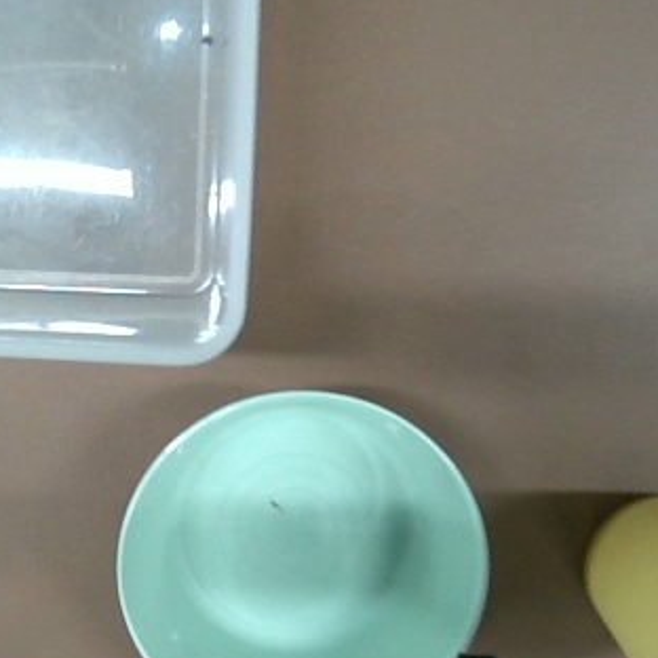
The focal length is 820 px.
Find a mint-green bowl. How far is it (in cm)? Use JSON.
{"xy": [300, 564], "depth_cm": 30.9}
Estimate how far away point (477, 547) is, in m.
0.26
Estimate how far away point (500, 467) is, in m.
0.30
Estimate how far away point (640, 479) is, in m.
0.31
